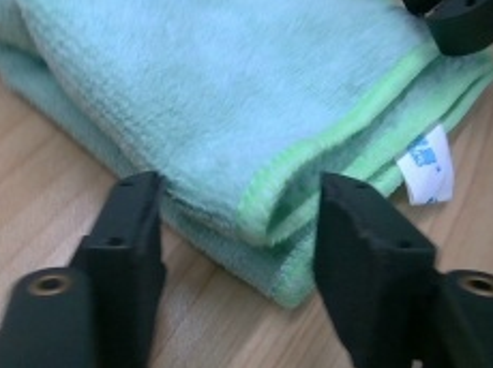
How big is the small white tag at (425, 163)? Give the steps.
Actual size ~ 2.0 cm
Edges: (418, 137), (436, 201)
Size in pixels = sqrt((436 - 418)**2 + (201 - 137)**2) = 66 px
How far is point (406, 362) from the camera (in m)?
0.072
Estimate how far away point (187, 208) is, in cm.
10.2
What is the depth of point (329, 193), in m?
0.089
